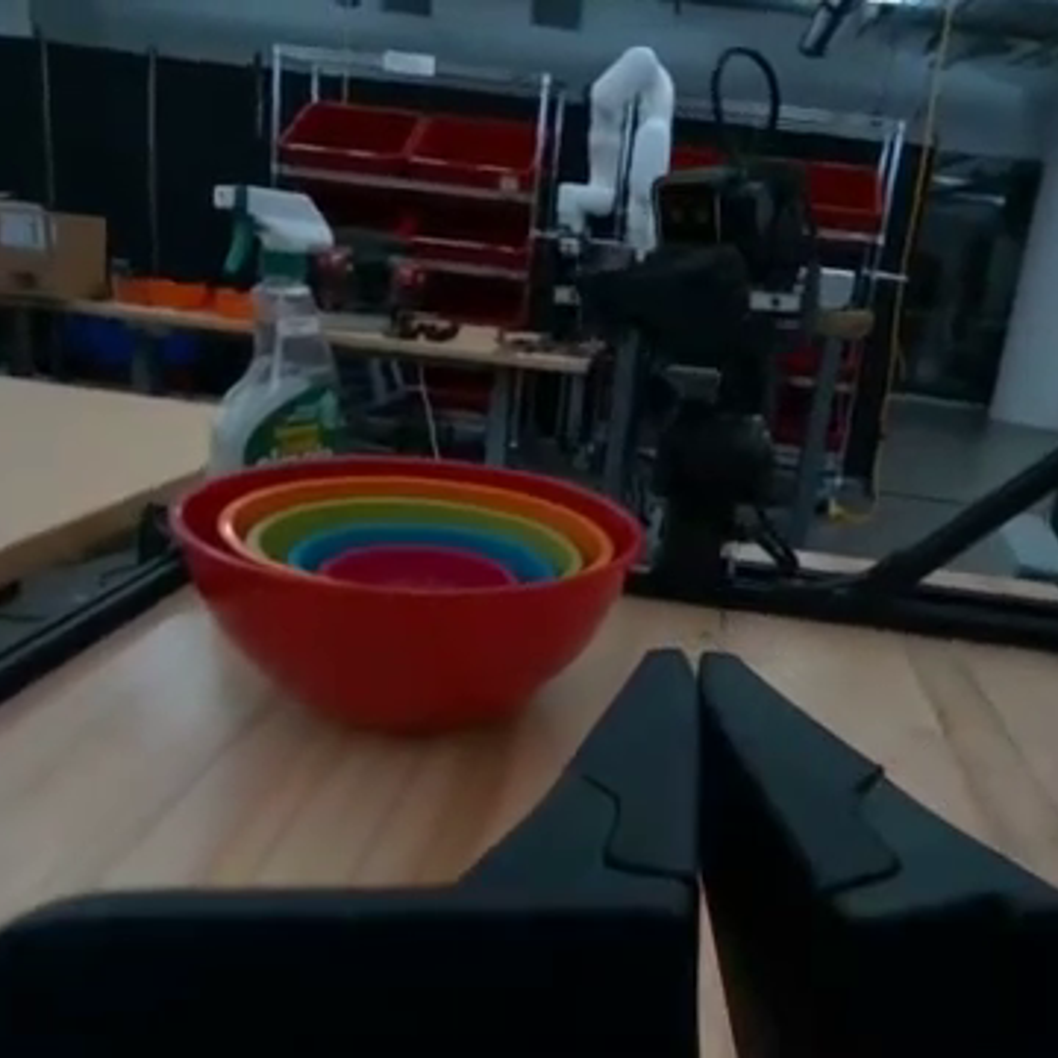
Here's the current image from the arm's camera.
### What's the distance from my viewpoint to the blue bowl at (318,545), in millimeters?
About 596 mm

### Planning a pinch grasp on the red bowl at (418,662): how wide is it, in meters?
About 0.212 m

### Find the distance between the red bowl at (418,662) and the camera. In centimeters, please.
About 46.3 cm

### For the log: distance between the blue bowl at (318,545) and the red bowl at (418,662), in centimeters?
About 17.1 cm

